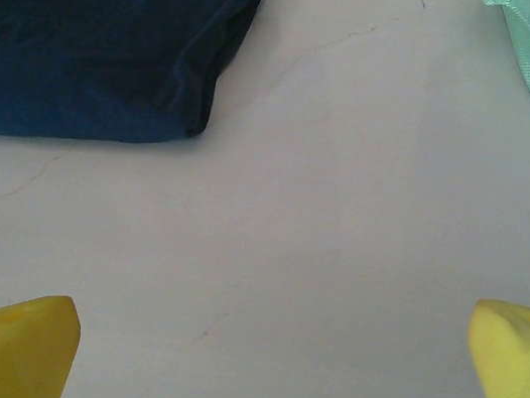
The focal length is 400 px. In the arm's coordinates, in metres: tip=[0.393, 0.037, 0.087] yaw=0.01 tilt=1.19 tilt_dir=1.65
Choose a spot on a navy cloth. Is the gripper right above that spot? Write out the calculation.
Navy cloth: at (112, 50)
Going straight down, the gripper lands at: (305, 392)
Error right in the image ≈ -0.134 m
Error up in the image ≈ 0.231 m
Image right, in the arm's axes = (cos(yaw), sin(yaw)) = (cos(0.01), sin(0.01)) = (1.000, 0.010)
Image up, in the arm's axes = (-sin(yaw), cos(yaw)) = (-0.010, 1.000)
Move = error right * image right + error up * image up = -0.134 * (1.000, 0.010) + 0.231 * (-0.010, 1.000) = (-0.136, 0.230) m
Target = tip + move = (0.393, 0.037) + (-0.136, 0.230) = (0.257, 0.267) m
Length of the move = sqrt((-0.136)^2 + 0.230^2) = 0.267 m
Lined up (within 0.02 m)? 0.267 >= 0.02, so no
